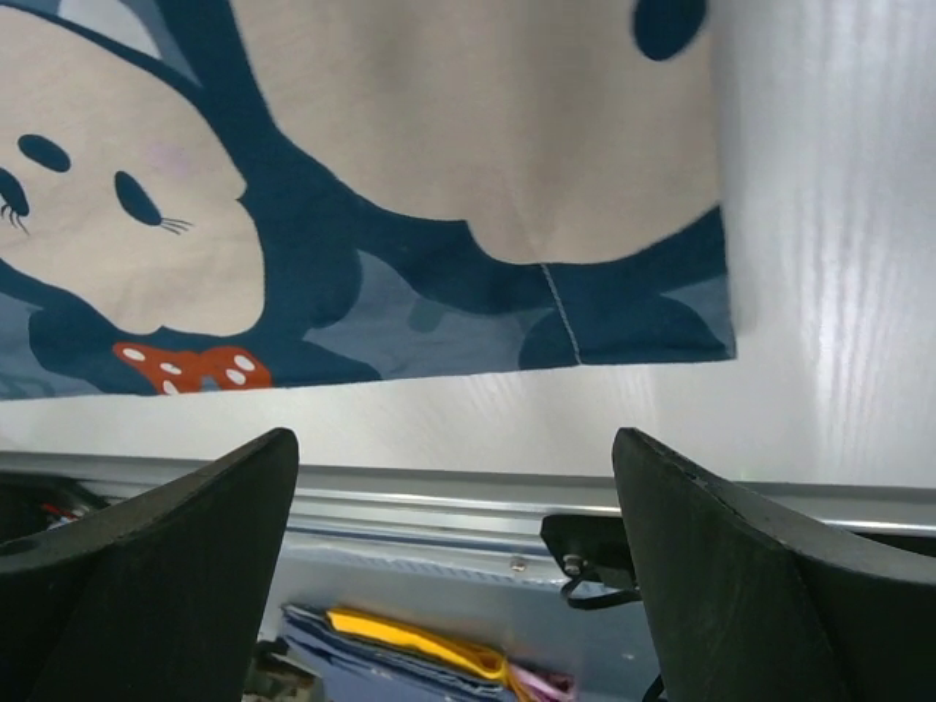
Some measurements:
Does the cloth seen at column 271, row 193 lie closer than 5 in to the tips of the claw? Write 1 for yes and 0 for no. 1
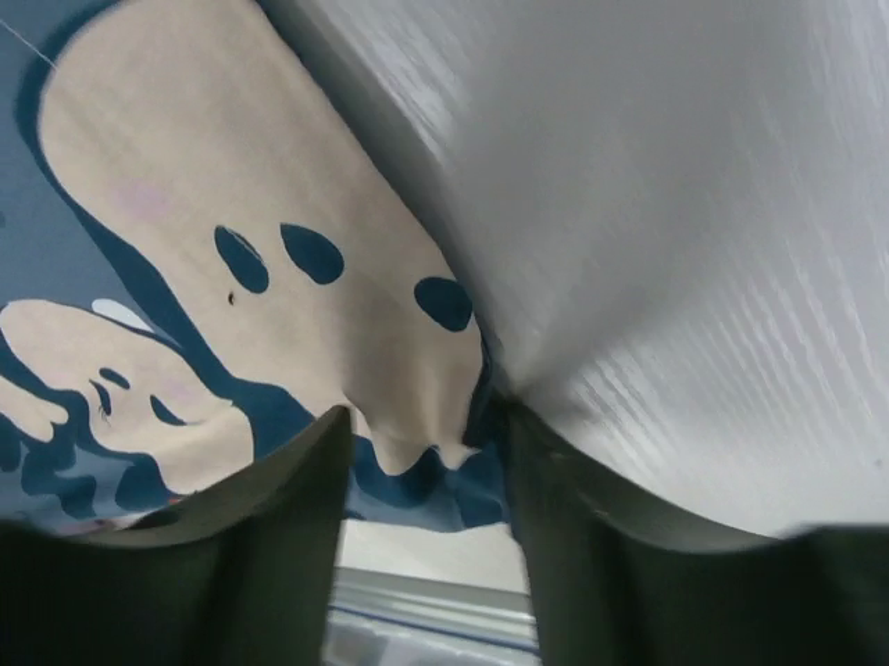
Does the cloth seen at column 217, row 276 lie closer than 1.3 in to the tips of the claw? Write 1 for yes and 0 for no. 0
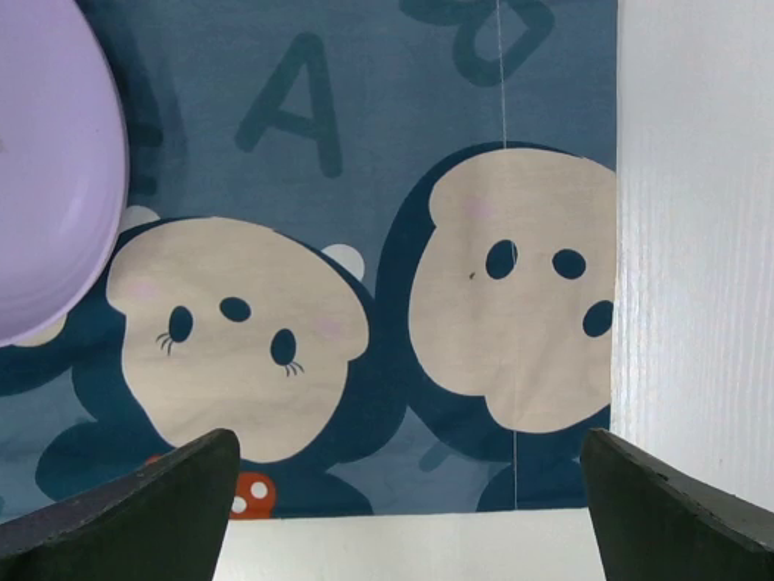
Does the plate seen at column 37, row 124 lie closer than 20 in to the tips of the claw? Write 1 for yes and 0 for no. 1
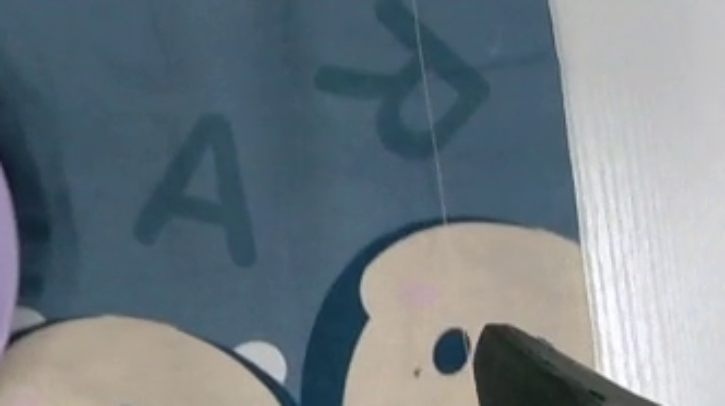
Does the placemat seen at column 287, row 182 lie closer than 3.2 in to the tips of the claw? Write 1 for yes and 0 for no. 0
